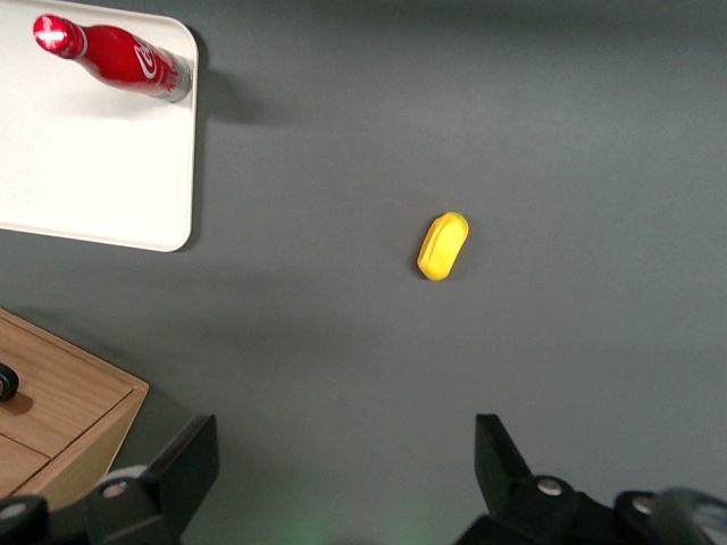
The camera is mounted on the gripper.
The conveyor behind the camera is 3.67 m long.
### From the camera's point of view, is the tray at (78, 181) or the coke bottle at (113, 59) farther away?
tray

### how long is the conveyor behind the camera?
The conveyor is 3.67 m long.

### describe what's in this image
A gripper's black jaws are over a grey surface with a red bottle on a pale tray, a small yellow object and the corner of a wooden piece of furniture.

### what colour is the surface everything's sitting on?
dark grey

### How far does the camera sit from the spot at pixel (482, 201), in millimeters? A rough figure will do.
527

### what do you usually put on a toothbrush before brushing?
toothpaste

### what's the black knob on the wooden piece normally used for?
It's normally used as a handle for pulling something open.

### What distance separates the tray at (78, 181) from the spot at pixel (303, 269), in millimeters? A rough figure will do.
292

### How far does the spot at pixel (694, 173) lie from the point of view of this shot, in millimeters? A rough figure will do.
516

